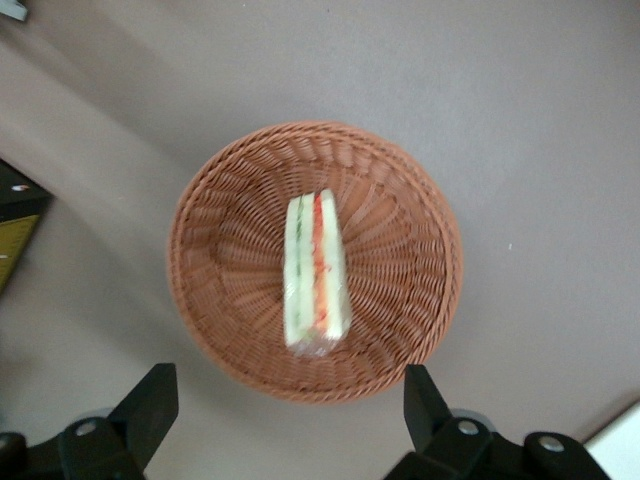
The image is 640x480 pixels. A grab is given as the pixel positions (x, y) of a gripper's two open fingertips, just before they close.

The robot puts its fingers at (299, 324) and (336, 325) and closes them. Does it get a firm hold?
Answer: No

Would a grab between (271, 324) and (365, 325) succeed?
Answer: Yes

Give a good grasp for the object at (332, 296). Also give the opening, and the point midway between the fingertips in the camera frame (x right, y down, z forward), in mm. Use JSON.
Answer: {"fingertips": [[266, 308], [363, 294]], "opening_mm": 86, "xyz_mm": [-7, 49, 338]}

